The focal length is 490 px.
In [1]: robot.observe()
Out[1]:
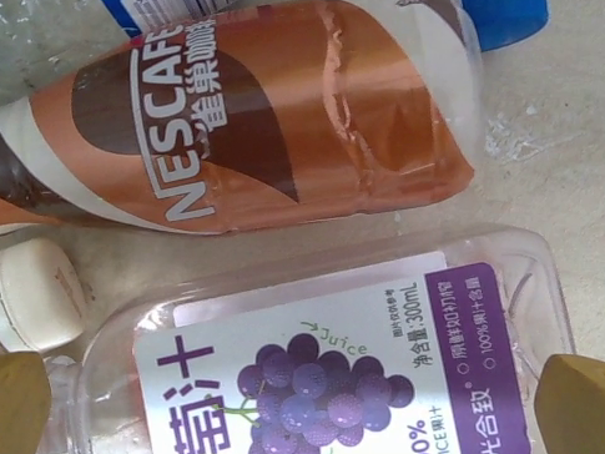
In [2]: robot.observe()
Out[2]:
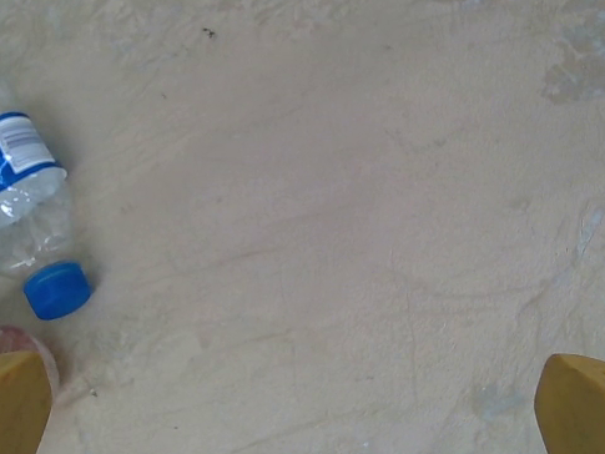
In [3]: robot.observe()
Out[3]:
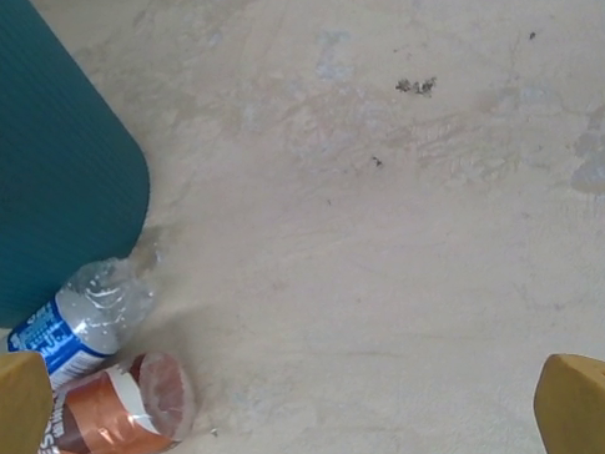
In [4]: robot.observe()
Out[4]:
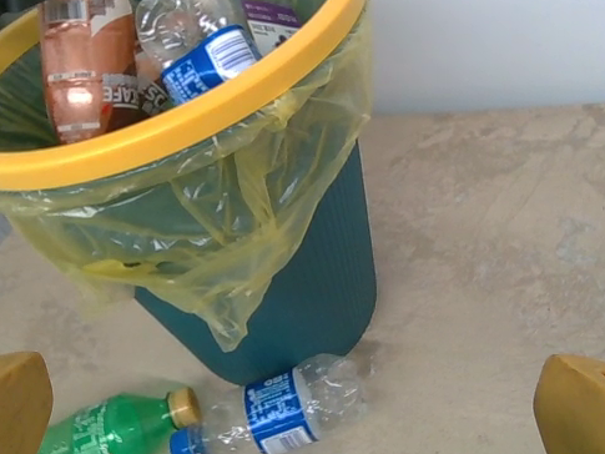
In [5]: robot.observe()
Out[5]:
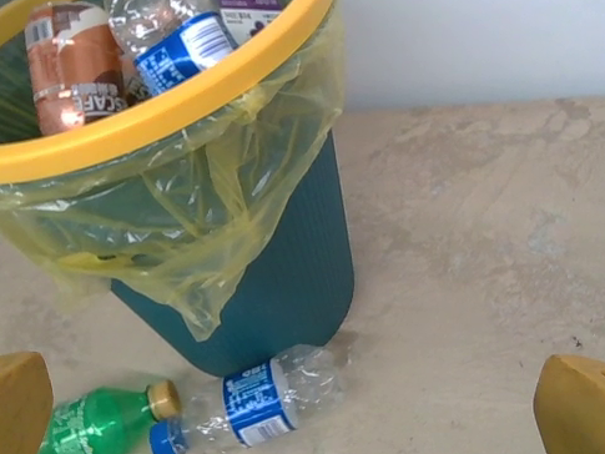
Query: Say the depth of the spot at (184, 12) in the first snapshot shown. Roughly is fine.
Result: approx. 0.13 metres
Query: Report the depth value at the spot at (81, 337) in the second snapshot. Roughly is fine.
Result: approx. 0.28 metres
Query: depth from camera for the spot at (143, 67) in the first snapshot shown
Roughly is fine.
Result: approx. 0.11 metres
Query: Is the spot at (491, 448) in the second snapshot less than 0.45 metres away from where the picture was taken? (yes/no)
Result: yes
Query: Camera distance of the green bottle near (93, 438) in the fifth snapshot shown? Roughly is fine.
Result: approx. 0.39 metres
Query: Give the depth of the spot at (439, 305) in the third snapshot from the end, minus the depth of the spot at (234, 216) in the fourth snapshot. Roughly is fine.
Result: 0.08 metres
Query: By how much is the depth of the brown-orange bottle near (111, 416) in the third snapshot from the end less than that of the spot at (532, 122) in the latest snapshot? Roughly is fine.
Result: 0.30 metres
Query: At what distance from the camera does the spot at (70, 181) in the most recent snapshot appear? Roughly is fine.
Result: approx. 0.21 metres
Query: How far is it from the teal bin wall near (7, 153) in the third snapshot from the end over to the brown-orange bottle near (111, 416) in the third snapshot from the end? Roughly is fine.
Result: approx. 0.15 metres
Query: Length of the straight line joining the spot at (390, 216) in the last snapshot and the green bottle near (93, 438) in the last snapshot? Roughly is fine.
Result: approx. 0.35 metres
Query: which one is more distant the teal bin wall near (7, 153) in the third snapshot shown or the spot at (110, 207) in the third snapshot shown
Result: the spot at (110, 207) in the third snapshot shown
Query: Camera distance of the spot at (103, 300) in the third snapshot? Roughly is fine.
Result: approx. 0.31 metres
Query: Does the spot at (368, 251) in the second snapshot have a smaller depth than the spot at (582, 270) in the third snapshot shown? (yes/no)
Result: yes
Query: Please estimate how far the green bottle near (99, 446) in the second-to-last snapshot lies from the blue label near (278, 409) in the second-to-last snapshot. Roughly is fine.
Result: approx. 0.15 metres
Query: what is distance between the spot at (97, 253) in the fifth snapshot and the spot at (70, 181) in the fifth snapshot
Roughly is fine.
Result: approx. 0.05 metres
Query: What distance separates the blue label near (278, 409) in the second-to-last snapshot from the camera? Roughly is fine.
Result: approx. 0.37 metres
